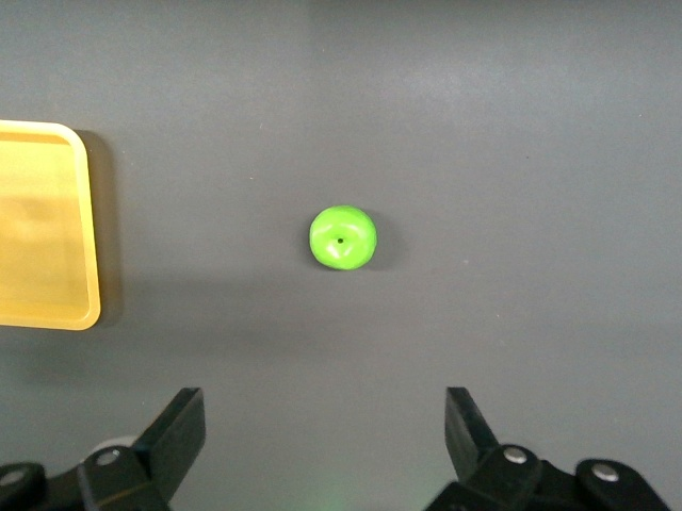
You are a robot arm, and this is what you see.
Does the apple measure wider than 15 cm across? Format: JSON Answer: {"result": false}
